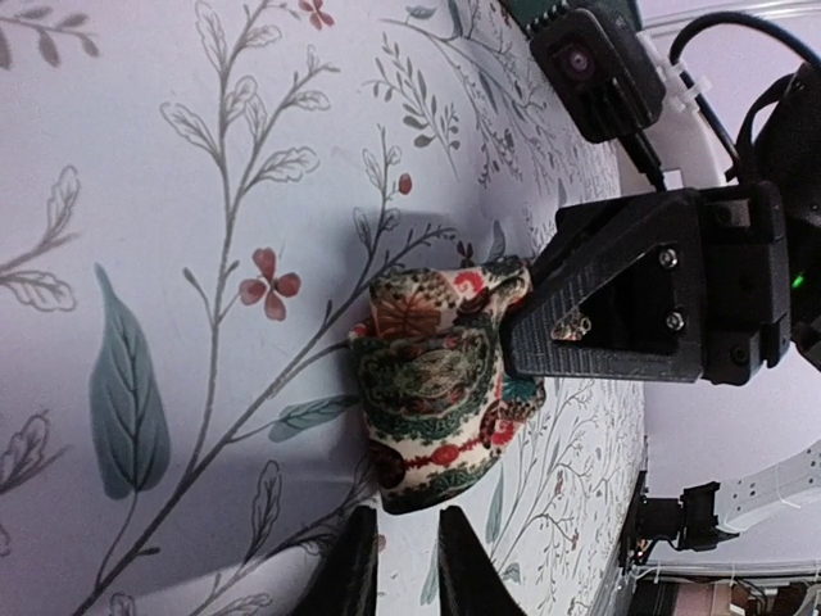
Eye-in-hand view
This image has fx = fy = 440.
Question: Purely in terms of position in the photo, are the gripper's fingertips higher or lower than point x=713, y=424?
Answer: lower

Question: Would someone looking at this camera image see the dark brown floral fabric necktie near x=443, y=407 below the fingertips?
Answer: no

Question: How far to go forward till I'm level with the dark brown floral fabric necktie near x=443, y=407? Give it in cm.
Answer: 0.8

